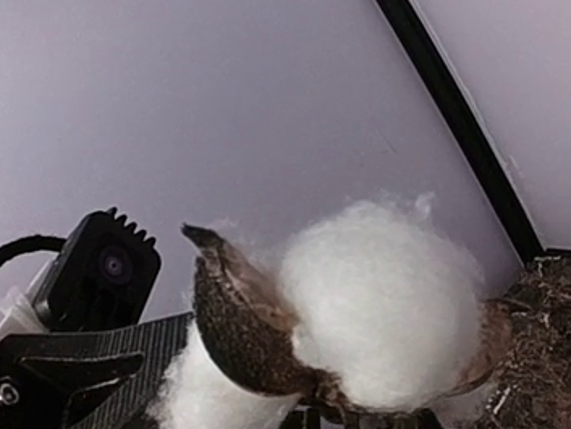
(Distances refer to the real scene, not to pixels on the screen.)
dist the spot at (143,245) to the spot at (508,125)? Round it.
63cm
dist the spot at (560,219) to the spot at (416,264)? Round it.
77cm
dist the spot at (262,59) to the spot at (0,276)? Round it.
40cm
Checking: how far is the spot at (0,276) from my camera right now? Round it.
55cm
Let me know the depth of the spot at (262,59). Round it.
66cm
Tell me the distance from the viewpoint to the spot at (570,198). Round it.
70cm
Looking at this photo, is the spot at (143,245) farther from the camera than the spot at (560,219)? Yes or no?
no
